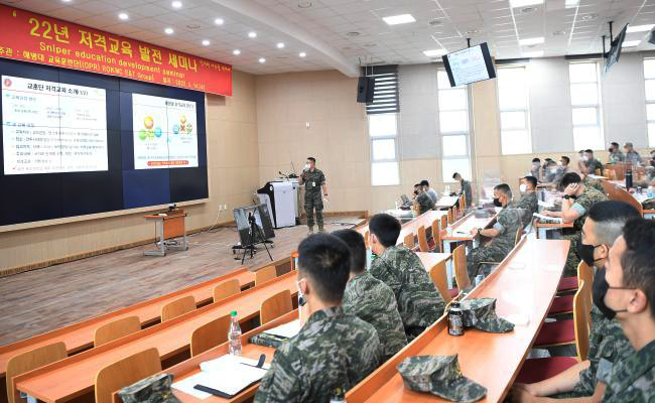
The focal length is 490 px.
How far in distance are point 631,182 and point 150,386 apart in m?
8.94

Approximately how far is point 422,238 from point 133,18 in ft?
19.7

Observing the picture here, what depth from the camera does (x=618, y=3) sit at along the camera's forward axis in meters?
9.05

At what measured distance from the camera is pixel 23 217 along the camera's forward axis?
763cm

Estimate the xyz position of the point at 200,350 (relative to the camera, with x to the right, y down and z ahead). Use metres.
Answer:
(-0.71, 0.82, 2.73)

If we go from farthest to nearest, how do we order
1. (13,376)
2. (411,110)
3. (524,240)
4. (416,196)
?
(411,110)
(416,196)
(524,240)
(13,376)

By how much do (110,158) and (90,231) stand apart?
1.37m

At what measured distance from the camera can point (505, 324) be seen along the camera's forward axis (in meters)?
2.61

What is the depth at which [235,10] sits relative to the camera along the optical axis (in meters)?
7.63

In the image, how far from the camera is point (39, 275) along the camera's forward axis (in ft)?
24.4

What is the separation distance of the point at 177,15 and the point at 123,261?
4182 mm

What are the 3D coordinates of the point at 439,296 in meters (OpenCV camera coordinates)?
(0.70, 0.60, 3.08)

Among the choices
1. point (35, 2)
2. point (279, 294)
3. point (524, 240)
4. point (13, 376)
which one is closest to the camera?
point (13, 376)

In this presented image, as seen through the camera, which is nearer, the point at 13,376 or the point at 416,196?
the point at 13,376

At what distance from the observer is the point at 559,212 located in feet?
20.8

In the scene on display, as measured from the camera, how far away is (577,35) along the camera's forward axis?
37.6ft

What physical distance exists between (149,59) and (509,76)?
388 inches

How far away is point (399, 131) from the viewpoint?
45.2ft

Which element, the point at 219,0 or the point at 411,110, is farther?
the point at 411,110

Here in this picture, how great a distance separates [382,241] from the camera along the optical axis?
3.18 m

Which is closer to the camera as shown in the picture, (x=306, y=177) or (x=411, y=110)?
(x=306, y=177)

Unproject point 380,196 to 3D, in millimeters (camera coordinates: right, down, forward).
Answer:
(1482, -127, 13812)

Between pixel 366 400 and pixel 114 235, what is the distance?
855 centimetres
